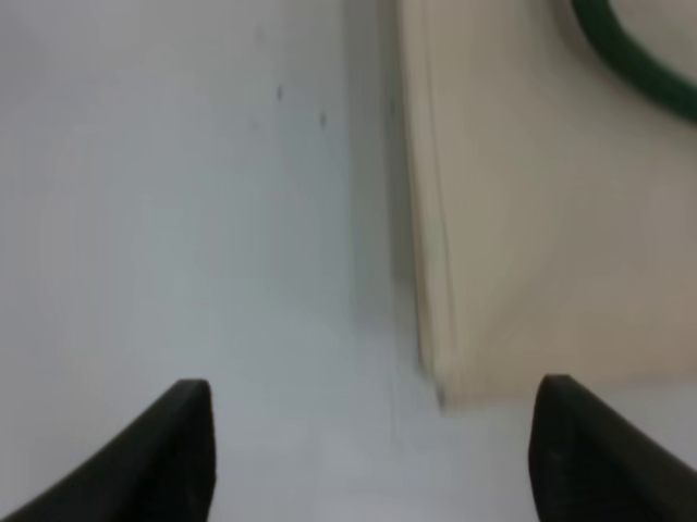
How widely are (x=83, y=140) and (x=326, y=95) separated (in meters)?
0.12

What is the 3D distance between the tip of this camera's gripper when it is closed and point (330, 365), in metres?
0.20

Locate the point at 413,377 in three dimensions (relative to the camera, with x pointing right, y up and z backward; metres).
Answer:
(0.029, -0.055, -0.324)

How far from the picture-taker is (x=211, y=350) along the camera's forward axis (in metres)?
0.32

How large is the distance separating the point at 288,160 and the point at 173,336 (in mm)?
102

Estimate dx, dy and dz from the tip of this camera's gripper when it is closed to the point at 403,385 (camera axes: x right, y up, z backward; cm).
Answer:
(2.1, -2.9, -20.0)

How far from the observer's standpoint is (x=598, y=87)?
11.54 inches

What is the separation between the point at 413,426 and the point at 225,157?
0.16 metres

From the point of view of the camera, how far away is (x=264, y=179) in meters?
0.32

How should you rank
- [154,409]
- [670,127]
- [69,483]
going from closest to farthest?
[69,483] → [154,409] → [670,127]

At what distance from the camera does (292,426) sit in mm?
325

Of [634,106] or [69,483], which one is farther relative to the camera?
[634,106]

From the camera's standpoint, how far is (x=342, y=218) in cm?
31.9

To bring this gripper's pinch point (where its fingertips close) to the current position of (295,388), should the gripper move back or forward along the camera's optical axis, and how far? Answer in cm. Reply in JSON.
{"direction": "forward", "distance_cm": 19.9}

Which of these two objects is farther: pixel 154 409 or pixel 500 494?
pixel 500 494

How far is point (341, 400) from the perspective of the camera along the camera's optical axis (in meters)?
0.32

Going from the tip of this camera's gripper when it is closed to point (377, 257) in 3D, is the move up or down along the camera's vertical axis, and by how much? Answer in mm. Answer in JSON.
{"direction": "up", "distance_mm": 34}

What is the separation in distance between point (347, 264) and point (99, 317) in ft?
0.40

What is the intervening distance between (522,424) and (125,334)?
198 mm

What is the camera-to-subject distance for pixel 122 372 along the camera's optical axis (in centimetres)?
32.1

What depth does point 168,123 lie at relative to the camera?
31.6 centimetres

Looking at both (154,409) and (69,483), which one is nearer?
(69,483)

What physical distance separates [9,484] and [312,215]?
0.20 m

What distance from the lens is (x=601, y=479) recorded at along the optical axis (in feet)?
0.36

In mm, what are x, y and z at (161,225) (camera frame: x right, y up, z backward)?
(-92, 19, -318)

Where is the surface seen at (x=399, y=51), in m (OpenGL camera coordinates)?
(0.021, 0.101, -0.313)

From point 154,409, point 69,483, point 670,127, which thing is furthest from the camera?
point 670,127
